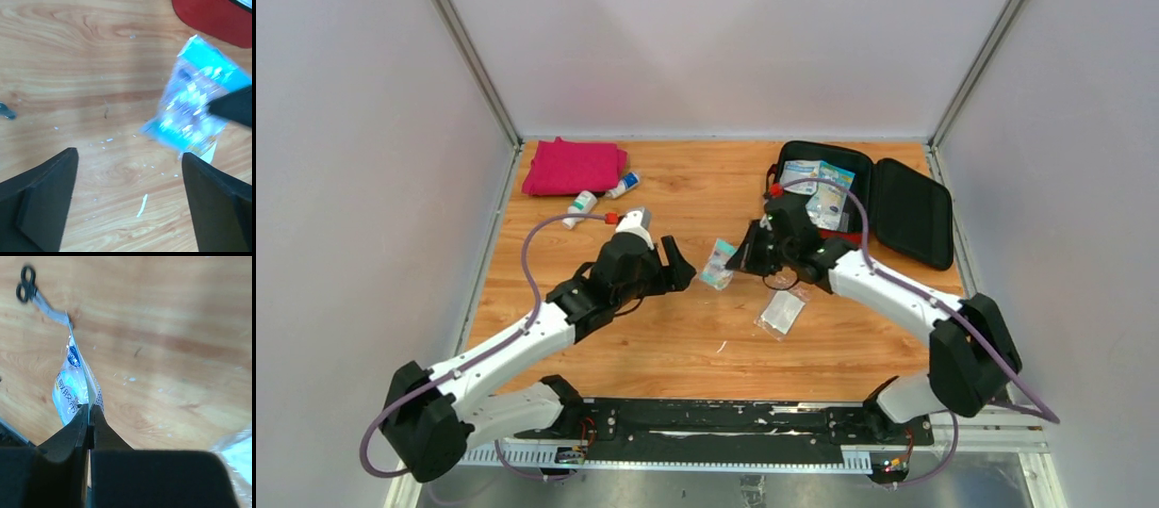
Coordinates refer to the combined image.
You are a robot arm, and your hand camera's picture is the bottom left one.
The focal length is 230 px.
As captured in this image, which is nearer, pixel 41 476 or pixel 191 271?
pixel 41 476

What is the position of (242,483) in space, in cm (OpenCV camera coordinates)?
(11.4, 10.1, 23.7)

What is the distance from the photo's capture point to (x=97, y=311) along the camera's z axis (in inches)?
11.41

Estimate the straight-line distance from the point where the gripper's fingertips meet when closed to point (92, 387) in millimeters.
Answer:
15

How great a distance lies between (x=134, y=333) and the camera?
268 mm

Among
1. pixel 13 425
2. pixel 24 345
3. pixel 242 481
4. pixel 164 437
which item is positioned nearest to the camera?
pixel 242 481

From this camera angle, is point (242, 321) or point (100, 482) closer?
point (100, 482)

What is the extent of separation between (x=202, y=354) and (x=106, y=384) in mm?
130

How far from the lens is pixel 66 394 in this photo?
15.8 centimetres

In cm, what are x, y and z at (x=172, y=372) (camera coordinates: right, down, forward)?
(5.0, -1.1, 25.4)

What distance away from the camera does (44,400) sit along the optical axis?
39.8 centimetres

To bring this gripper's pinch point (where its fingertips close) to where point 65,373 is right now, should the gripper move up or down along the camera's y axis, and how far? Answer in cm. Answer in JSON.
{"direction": "up", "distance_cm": 2.5}

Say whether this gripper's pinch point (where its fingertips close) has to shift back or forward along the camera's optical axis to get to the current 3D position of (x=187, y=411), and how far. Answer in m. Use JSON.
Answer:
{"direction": "forward", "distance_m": 0.107}

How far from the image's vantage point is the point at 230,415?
23.1 centimetres

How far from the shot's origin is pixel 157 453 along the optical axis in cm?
3.4

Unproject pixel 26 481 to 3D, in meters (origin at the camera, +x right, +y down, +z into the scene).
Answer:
(-0.014, 0.014, 0.030)

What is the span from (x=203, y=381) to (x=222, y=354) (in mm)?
32

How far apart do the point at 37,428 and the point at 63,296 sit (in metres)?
0.259

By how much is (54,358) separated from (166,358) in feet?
0.625

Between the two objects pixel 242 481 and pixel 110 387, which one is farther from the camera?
pixel 110 387

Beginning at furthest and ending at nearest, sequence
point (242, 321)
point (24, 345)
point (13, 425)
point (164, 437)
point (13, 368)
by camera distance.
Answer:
point (13, 425) > point (13, 368) > point (24, 345) > point (164, 437) > point (242, 321)

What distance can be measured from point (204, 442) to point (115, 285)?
20.4 cm

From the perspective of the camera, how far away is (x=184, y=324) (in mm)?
235

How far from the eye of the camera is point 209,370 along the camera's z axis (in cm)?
23.2

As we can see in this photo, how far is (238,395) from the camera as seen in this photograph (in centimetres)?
22.4

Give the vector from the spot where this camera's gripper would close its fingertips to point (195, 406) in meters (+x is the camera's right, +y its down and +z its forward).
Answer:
(0.095, 0.007, 0.101)

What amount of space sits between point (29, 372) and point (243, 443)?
1.148ft
